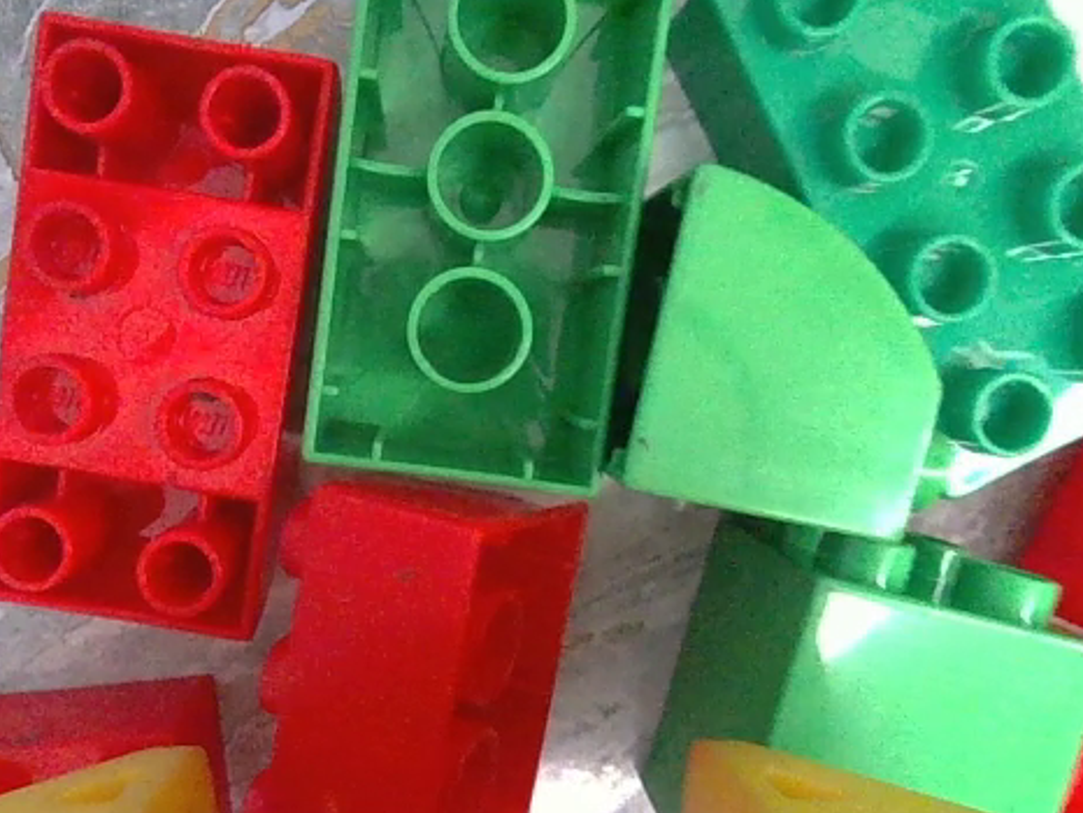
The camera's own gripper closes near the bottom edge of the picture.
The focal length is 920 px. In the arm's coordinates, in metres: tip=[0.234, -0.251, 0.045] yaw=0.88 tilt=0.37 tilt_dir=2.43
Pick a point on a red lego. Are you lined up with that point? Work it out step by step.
Red lego: pixel (407, 686)
Going straight down, the gripper lands at: (445, 797)
Offset right in the image ≈ -0.004 m
Offset up in the image ≈ 0.014 m
Image right, in the arm's axes = (cos(yaw), sin(yaw)) = (cos(0.88), sin(0.88)) = (0.637, 0.771)
Image up, in the arm's axes = (-sin(yaw), cos(yaw)) = (-0.771, 0.637)
Move = offset right * image right + offset up * image up = -0.004 * (0.637, 0.771) + 0.014 * (-0.771, 0.637) = (-0.013, 0.006) m
Goal = tip + move = (0.234, -0.251) + (-0.013, 0.006) = (0.221, -0.245) m
Length of the move = sqrt((-0.013)^2 + 0.006^2) = 0.014 m
Lined up (within 0.02 m)? 0.014 < 0.02, so yes
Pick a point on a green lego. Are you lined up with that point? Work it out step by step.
Green lego: pixel (510, 36)
Going straight down, the gripper lands at: (445, 797)
Offset right in the image ≈ 0.008 m
Offset up in the image ≈ 0.082 m
Image right, in the arm's axes = (cos(yaw), sin(yaw)) = (cos(0.88), sin(0.88)) = (0.637, 0.771)
Image up, in the arm's axes = (-sin(yaw), cos(yaw)) = (-0.771, 0.637)
Move = offset right * image right + offset up * image up = 0.008 * (0.637, 0.771) + 0.082 * (-0.771, 0.637) = (-0.058, 0.058) m
Goal = tip + move = (0.234, -0.251) + (-0.058, 0.058) = (0.176, -0.193) m
Length of the move = sqrt((-0.058)^2 + 0.058^2) = 0.082 m
Lined up (within 0.02 m)? 0.082 >= 0.02, so no
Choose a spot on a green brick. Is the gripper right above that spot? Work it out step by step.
Green brick: pixel (902, 663)
Going straight down, the gripper lands at: (445, 797)
Offset right in the image ≈ 0.046 m
Offset up in the image ≈ 0.013 m
Image right, in the arm's axes = (cos(yaw), sin(yaw)) = (cos(0.88), sin(0.88)) = (0.637, 0.771)
Image up, in the arm's axes = (-sin(yaw), cos(yaw)) = (-0.771, 0.637)
Move = offset right * image right + offset up * image up = 0.046 * (0.637, 0.771) + 0.013 * (-0.771, 0.637) = (0.019, 0.044) m
Goal = tip + move = (0.234, -0.251) + (0.019, 0.044) = (0.253, -0.207) m
Length of the move = sqrt(0.019^2 + 0.044^2) = 0.048 m
Lined up (within 0.02 m)? 0.048 >= 0.02, so no
